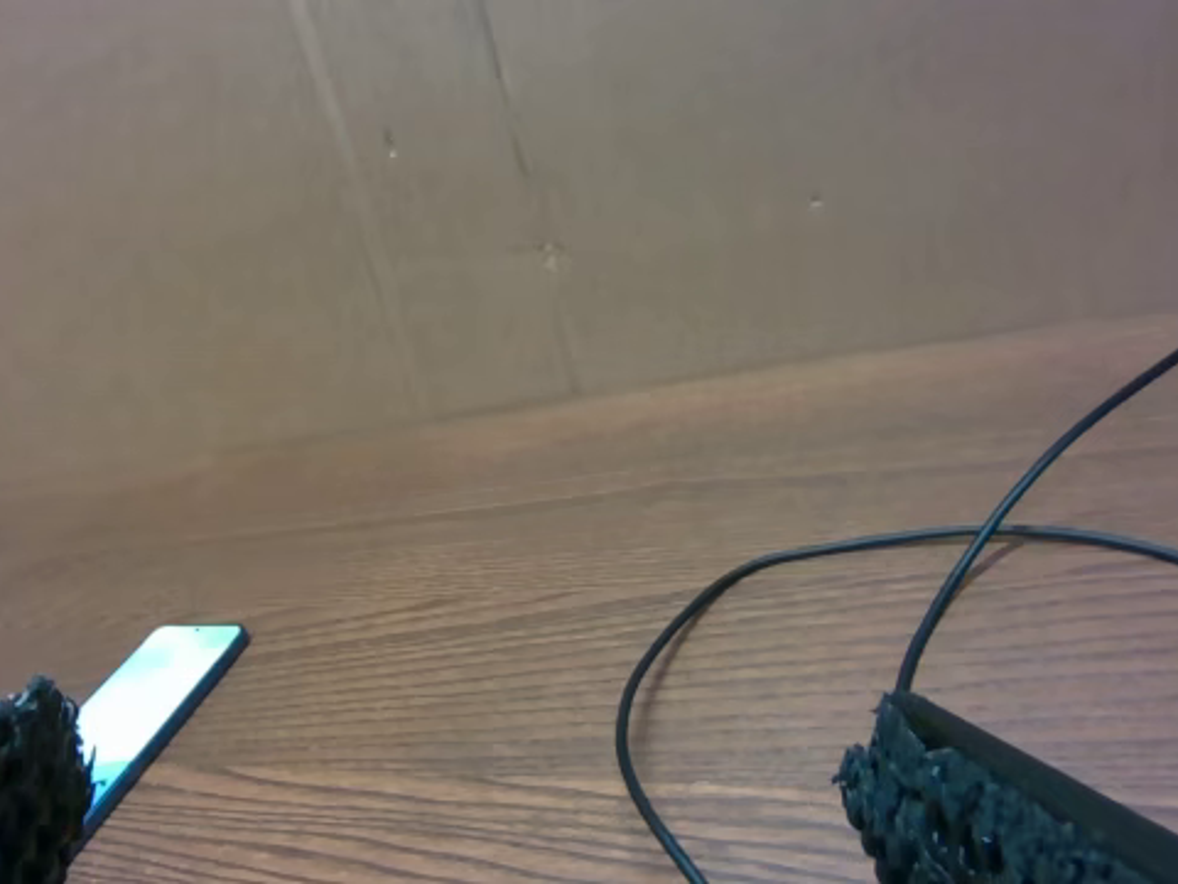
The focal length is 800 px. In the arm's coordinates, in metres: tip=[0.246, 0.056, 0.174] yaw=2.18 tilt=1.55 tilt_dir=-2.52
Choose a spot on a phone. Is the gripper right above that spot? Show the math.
Phone: at (136, 713)
Spot straight below the gripper: below the image
Gap right in the image ≈ -0.253 m
Gap up in the image ≈ 0.249 m
Image right, in the arm's axes = (cos(yaw), sin(yaw)) = (cos(2.18), sin(2.18)) = (-0.572, 0.820)
Image up, in the arm's axes = (-sin(yaw), cos(yaw)) = (-0.820, -0.572)
Move = gap right × image right + gap up × image up = -0.253 × (-0.572, 0.820) + 0.249 × (-0.820, -0.572) = (-0.059, -0.350) m
New position = tip + move = (0.246, 0.056) + (-0.059, -0.350) = (0.187, -0.294) m
Length of the move = √((-0.059)² + (-0.350)²) = 0.355 m
Lined up (within 0.02 m)? 0.355 ≥ 0.02, so no
